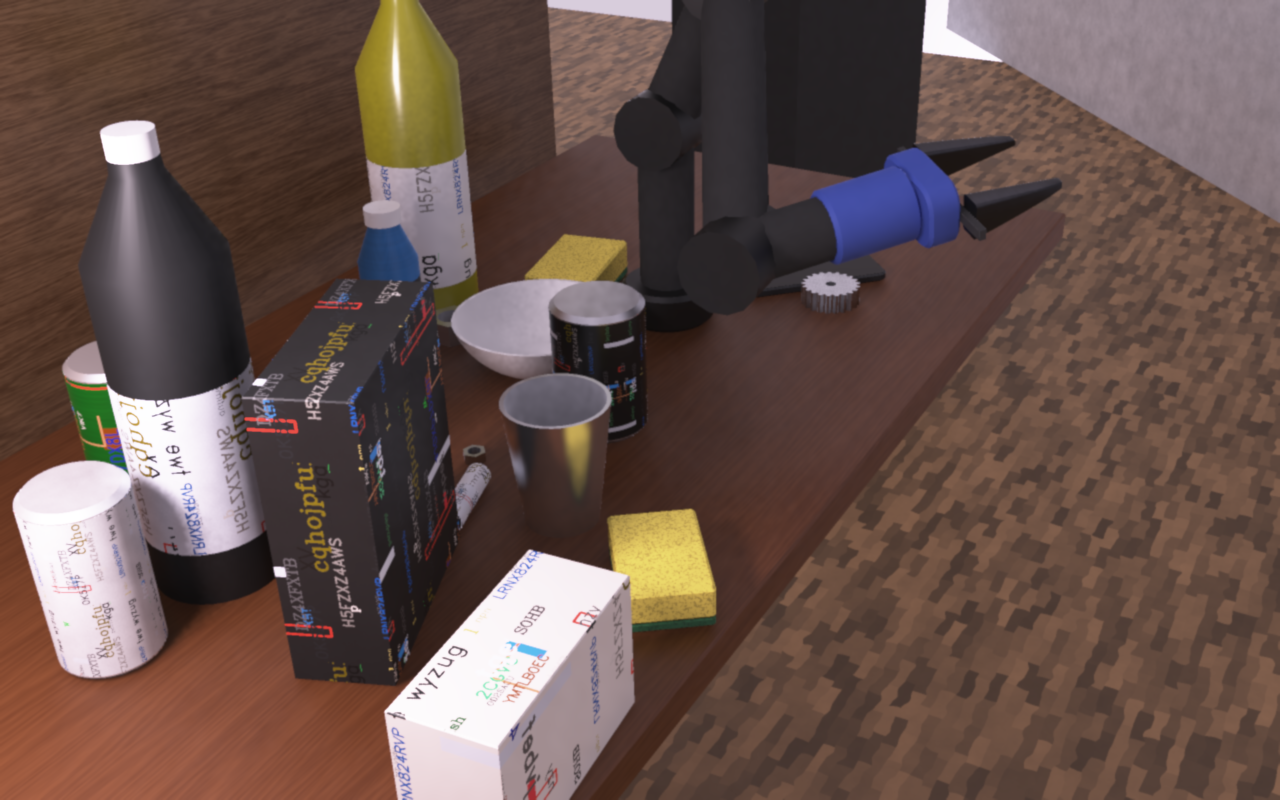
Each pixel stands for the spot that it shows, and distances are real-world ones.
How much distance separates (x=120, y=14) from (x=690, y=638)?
73.0 centimetres

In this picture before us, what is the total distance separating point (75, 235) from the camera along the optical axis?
1166mm

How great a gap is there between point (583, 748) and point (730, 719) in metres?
1.447

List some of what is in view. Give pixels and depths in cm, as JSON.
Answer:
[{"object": "box", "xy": [520, 689], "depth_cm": 68.5}, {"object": "cup", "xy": [558, 453], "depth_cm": 91.6}]

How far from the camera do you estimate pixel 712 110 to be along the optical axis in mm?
1034

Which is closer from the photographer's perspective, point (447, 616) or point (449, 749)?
point (449, 749)

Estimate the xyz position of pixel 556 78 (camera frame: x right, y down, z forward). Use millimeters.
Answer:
(-322, -1238, 5261)

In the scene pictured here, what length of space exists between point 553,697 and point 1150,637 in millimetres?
1855

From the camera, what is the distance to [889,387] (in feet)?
3.734

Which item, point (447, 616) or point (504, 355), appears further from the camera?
point (504, 355)

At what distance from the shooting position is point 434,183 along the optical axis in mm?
1191

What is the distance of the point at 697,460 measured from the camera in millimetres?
1046

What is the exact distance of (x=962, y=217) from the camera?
101.0cm

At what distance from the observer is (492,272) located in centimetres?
136.3

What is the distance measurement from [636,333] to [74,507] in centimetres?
42.2

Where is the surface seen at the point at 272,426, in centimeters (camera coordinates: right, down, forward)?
(-20.1, 1.4, 74.7)

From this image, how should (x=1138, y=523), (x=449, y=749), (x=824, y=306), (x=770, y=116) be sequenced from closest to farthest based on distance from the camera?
(x=449, y=749) → (x=824, y=306) → (x=1138, y=523) → (x=770, y=116)

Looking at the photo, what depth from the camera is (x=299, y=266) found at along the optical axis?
141.4 centimetres
